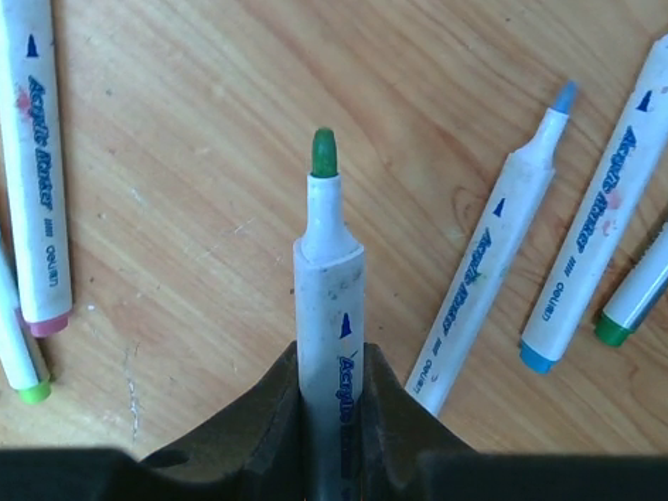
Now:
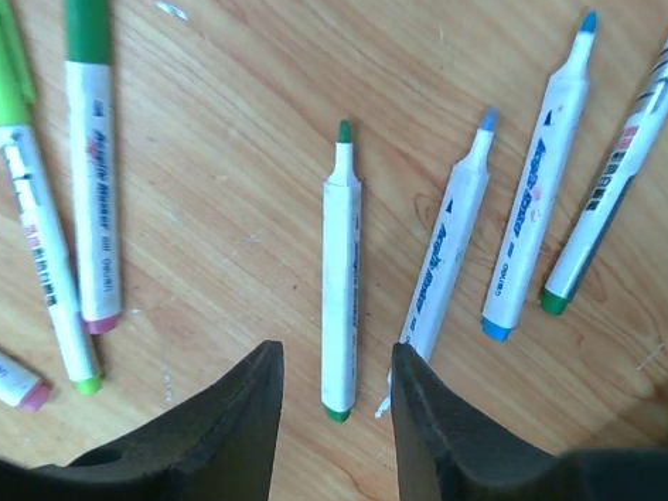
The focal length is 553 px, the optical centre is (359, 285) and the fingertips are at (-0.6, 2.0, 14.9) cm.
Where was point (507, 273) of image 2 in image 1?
[561, 295]
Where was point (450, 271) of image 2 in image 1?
[491, 288]
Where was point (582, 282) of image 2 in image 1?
[651, 310]
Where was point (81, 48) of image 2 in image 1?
out of view
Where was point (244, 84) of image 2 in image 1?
[236, 24]
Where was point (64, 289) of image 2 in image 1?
out of view
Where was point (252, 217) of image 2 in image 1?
[241, 202]
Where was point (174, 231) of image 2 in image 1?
[139, 213]
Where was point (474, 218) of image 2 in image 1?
[529, 225]
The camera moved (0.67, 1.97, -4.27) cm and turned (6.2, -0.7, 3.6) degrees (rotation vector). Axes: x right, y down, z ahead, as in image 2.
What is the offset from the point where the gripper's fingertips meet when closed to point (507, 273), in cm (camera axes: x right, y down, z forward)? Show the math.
In image 1: (561, 295)
Lens distortion: small
Without the rotation = (561, 295) rotated by (-6.2, 0.7, -3.6) degrees = (572, 342)
Parallax in y = 342 - 273 = 69 px
Pixels from centre = 342 - 285 = 57 px
Depth = (focal length × move down - pixels from centre × move ahead) / parallax = (553 × 1.97 - 57 × (-4.27)) / 69 = (1089.41 - (-243.39)) / 69 = 1332.8 / 69 = 19.3 cm
Right of the camera = (x - centre x) × depth / focal length = (507 - 359) × 19.3 / 553 = 5.2 cm
Down from the camera = (y - centre y) × depth / focal length = (273 - 285) × 19.3 / 553 = -0.4 cm
From the fingertips = (right, down, depth) - fingertips = (5.2, -0.4, 19.3) - (-0.6, 2.0, 14.9) = (5.8, -2.4, 4.4) cm
Would closing now pinch that exact spot? no
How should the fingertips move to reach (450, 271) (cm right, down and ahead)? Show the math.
In image 1: (491, 288)
Lens distortion: small
Without the rotation = (491, 288) rotated by (-6.2, 0.7, -3.6) degrees = (501, 340)
Parallax in y = 340 - 271 = 69 px
Pixels from centre = 340 - 285 = 55 px
Depth = (focal length × move down - pixels from centre × move ahead) / parallax = (553 × 1.97 - 55 × (-4.27)) / 69 = (1089.41 - (-234.85)) / 69 = 1324.26 / 69 = 19.2 cm
Right of the camera = (x - centre x) × depth / focal length = (450 - 359) × 19.2 / 553 = 3.2 cm
Down from the camera = (y - centre y) × depth / focal length = (271 - 285) × 19.2 / 553 = -0.5 cm
From the fingertips = (right, down, depth) - fingertips = (3.2, -0.5, 19.2) - (-0.6, 2.0, 14.9) = (3.8, -2.5, 4.3) cm
Would closing now pinch that exact spot? no
